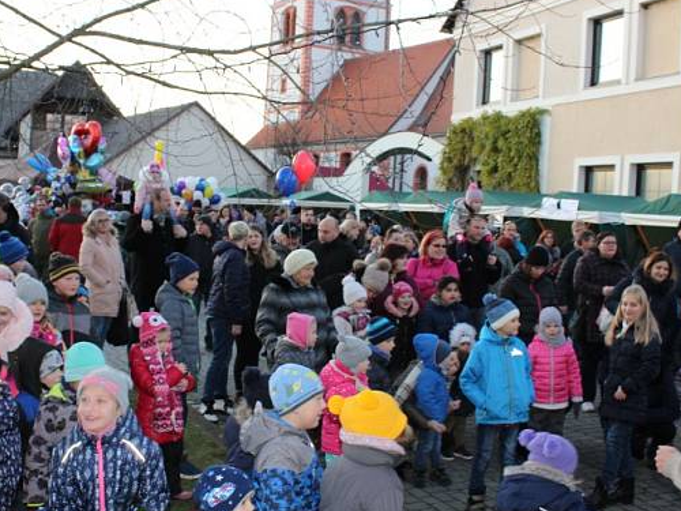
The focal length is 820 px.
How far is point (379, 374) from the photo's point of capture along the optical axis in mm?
6149

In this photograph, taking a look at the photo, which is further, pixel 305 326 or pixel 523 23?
pixel 523 23

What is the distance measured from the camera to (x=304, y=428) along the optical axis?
3.92 metres

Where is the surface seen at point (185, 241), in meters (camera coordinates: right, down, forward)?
(-1.77, -0.15, 9.32)

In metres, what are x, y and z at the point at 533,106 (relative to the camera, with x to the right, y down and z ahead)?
(5.01, -3.87, 21.77)

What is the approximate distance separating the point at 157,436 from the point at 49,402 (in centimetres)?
131

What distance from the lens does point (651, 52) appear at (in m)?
19.0

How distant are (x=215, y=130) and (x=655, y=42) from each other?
16521mm

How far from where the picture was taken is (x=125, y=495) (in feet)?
11.4

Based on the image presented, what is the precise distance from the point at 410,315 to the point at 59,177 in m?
12.3

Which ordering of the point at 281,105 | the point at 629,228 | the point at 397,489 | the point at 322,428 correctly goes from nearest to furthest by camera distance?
the point at 397,489
the point at 281,105
the point at 322,428
the point at 629,228

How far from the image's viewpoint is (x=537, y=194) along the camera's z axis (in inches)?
781

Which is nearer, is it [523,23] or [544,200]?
[544,200]

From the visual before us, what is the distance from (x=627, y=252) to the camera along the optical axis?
52.9 feet

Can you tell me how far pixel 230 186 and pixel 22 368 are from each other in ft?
102

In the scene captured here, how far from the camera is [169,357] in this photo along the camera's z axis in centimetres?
560

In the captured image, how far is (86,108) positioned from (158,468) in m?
2.54

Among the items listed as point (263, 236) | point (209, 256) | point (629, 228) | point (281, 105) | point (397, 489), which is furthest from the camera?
point (629, 228)

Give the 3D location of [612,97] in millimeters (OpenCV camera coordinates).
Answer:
(6403, -3731, 19805)

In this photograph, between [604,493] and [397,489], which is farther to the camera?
[604,493]

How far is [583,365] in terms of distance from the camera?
876 cm

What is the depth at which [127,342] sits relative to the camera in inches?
322

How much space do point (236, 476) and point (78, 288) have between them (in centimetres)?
356
